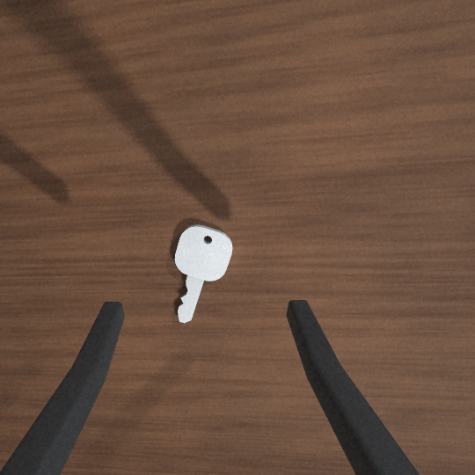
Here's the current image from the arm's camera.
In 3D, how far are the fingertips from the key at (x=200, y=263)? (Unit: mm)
34 millimeters
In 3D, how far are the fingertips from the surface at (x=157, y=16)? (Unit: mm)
117 millimeters
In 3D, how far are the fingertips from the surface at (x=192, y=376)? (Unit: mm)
75 millimeters
